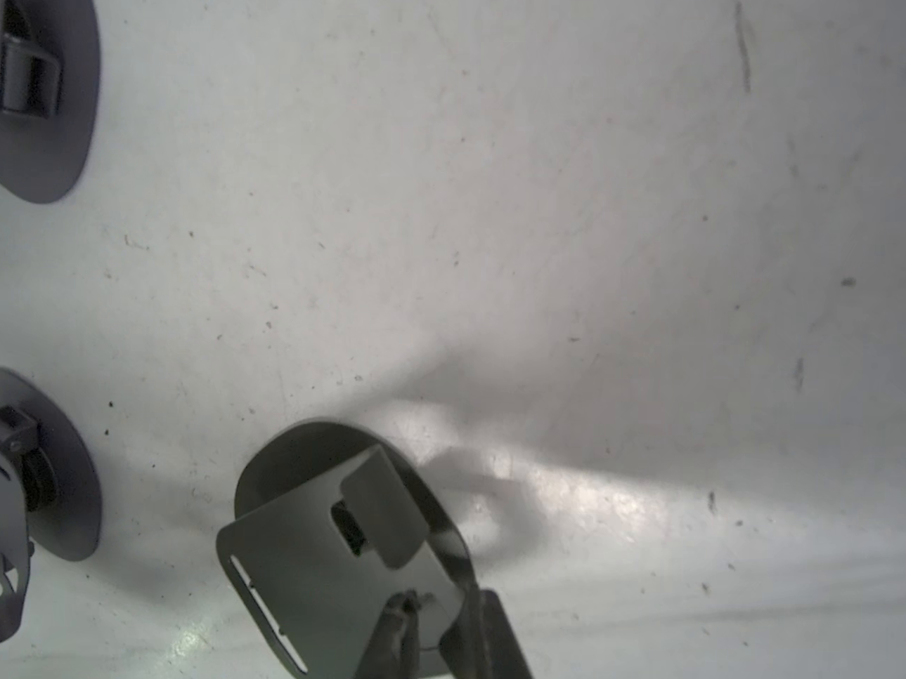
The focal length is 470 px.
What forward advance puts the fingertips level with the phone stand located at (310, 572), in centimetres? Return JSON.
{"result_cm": 2.6}
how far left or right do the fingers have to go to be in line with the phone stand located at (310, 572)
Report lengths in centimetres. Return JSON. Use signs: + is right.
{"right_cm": -3.5}
